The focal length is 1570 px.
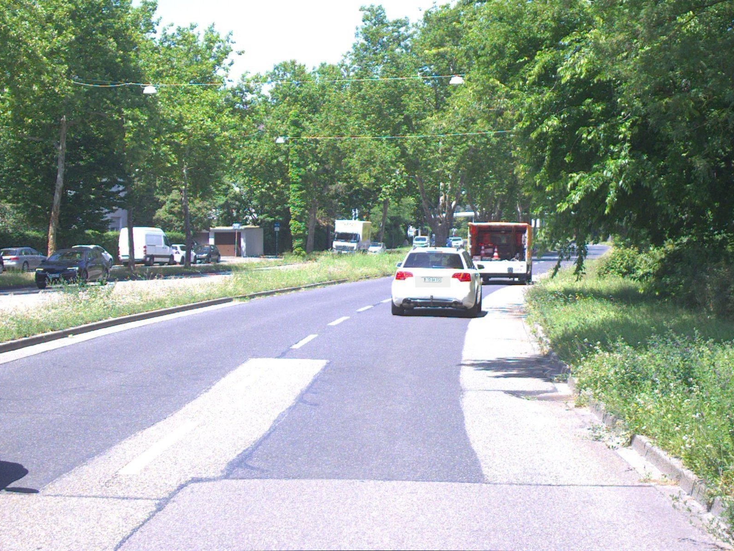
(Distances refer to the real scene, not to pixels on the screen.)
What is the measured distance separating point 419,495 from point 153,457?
7.11ft

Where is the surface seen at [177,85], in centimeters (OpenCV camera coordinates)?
(-905, -903, 7505)

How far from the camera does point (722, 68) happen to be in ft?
92.8

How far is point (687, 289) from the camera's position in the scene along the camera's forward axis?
3166 centimetres

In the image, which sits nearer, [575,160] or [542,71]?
[542,71]

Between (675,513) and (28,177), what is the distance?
208 ft

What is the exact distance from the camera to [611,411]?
45.4 feet

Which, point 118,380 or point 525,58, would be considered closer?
point 118,380

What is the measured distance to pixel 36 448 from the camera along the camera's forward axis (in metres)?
10.8

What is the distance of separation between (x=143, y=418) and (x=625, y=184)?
18.1 meters

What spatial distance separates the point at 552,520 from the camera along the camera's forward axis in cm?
835

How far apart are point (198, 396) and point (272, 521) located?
6606 millimetres

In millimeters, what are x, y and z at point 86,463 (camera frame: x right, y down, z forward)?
(-1812, 1207, 10165)

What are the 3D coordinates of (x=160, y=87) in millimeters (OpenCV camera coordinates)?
(-9105, -8210, 69273)

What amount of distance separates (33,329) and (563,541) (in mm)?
14727

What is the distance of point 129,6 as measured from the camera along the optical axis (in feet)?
217

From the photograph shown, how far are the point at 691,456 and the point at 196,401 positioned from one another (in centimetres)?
556

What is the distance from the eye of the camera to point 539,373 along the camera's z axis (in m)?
17.6

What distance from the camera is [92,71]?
64.9m

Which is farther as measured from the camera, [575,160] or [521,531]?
[575,160]

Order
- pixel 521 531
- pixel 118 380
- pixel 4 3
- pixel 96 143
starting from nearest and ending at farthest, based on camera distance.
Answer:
pixel 521 531, pixel 118 380, pixel 4 3, pixel 96 143

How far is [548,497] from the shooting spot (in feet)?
29.8

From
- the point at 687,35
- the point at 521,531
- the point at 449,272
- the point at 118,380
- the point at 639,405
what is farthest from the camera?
the point at 449,272
